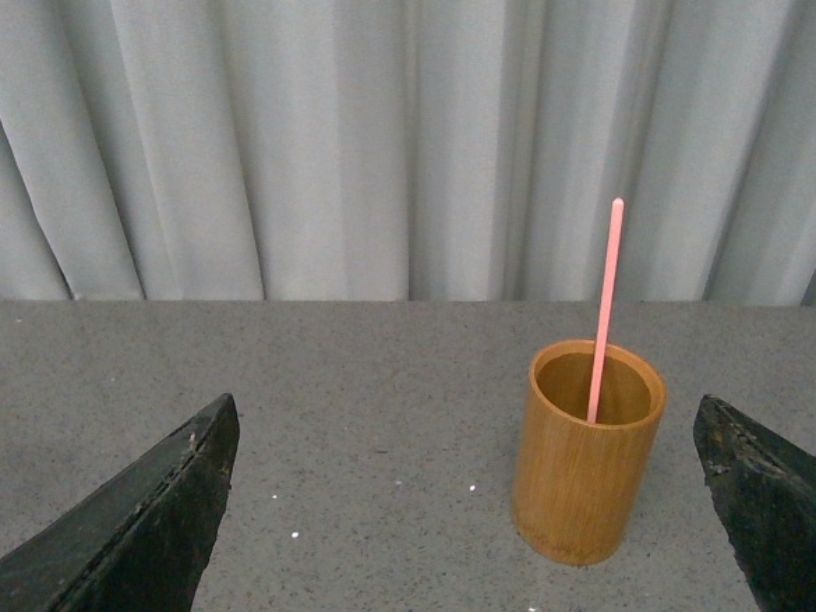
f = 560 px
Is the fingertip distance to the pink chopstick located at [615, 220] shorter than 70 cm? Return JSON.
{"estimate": true}

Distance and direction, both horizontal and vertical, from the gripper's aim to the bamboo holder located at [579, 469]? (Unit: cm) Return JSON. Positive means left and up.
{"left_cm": -9.1, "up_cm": -18.8}

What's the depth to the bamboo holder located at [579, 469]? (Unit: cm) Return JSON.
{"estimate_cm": 32.5}

